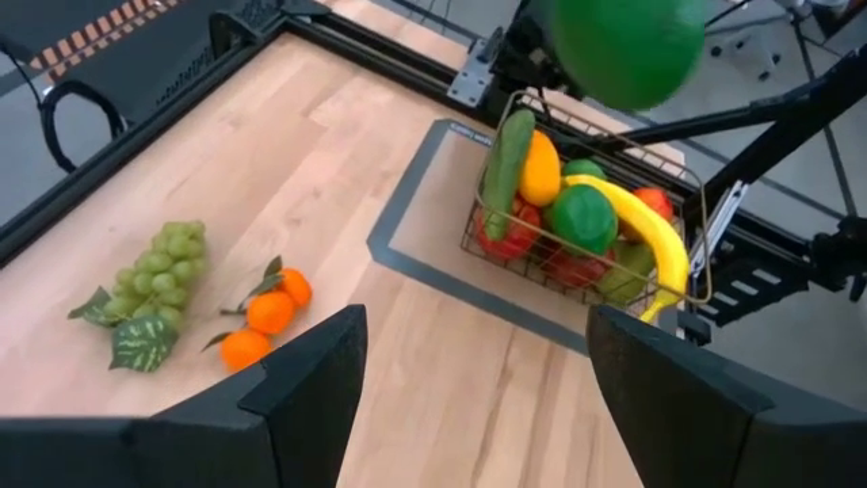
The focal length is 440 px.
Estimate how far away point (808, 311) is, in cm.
196.0
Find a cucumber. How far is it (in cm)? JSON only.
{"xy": [507, 156], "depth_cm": 49.8}
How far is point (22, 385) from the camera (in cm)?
36.5
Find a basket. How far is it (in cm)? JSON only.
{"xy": [558, 265], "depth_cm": 51.1}
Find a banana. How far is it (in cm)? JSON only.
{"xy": [645, 221], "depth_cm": 48.4}
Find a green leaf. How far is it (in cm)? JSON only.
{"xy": [145, 334], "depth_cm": 37.4}
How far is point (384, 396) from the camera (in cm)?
44.1
